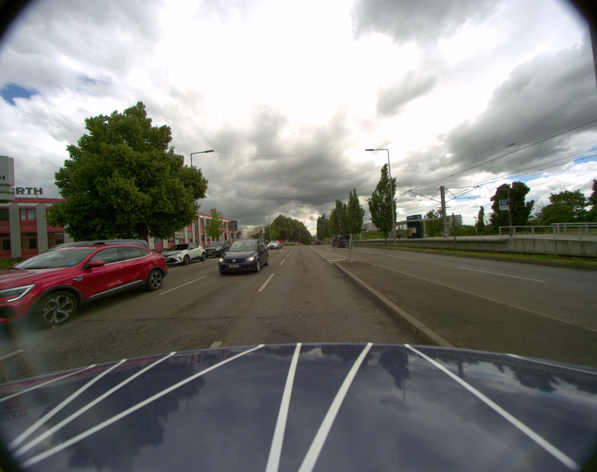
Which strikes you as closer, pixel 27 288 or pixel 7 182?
pixel 27 288

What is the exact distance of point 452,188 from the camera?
1014 inches

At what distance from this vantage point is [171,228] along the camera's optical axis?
55.2 feet

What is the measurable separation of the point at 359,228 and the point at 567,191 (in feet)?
209

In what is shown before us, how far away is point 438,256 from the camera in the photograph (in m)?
14.3

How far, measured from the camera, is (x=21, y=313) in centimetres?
360

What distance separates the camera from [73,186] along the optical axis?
1458 centimetres

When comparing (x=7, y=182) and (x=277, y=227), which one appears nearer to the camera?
(x=7, y=182)

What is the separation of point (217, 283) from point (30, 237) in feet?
108

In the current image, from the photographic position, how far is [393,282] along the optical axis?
664 centimetres

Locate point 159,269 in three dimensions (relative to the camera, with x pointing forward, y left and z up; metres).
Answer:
(7.01, 4.70, -1.05)

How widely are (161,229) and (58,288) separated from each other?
14.4 metres

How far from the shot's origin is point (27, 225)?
80.9 feet

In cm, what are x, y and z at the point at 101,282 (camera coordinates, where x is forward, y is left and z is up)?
(496, 470, -105)

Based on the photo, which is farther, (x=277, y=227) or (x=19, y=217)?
(x=277, y=227)

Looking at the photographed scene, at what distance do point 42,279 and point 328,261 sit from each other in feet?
40.0

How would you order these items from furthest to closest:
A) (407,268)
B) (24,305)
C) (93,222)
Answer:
(93,222)
(407,268)
(24,305)

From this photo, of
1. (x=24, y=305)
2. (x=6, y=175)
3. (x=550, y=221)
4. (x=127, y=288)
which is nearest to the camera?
(x=24, y=305)

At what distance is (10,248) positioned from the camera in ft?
83.7

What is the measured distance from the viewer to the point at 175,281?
8.89m

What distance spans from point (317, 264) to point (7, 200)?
23.0m

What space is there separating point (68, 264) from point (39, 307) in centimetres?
246

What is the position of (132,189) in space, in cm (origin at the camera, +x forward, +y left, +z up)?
(1260, 1005, 291)
